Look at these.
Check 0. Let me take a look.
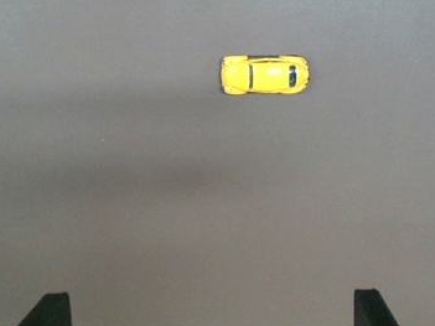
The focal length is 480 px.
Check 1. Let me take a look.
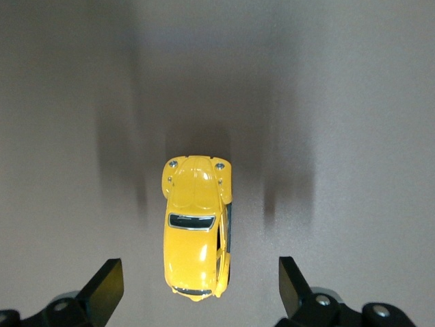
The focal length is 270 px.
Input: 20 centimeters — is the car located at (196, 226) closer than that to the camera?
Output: Yes.
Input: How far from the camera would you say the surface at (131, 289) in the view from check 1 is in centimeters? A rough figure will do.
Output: 21 centimeters.
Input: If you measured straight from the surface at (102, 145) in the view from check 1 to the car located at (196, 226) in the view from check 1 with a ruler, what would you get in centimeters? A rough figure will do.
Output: 10 centimeters or so.
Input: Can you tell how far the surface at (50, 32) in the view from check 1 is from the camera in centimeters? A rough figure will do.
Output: Maybe 18 centimeters.
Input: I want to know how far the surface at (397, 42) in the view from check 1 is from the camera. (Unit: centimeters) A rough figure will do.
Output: It's roughly 15 centimeters from the lens.
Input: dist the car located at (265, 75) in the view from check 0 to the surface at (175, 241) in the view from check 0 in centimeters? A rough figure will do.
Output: Approximately 26 centimeters.
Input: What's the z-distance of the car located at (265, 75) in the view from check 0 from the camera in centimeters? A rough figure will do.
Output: Roughly 54 centimeters.
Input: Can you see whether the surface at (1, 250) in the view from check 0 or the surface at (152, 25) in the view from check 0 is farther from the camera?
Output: The surface at (1, 250) in the view from check 0 is the more distant one.
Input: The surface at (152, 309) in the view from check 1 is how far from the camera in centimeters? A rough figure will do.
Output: The camera is 21 centimeters from the surface at (152, 309) in the view from check 1.
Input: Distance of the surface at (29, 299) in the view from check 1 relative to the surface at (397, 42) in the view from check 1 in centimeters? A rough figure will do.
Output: Looks like 33 centimeters.
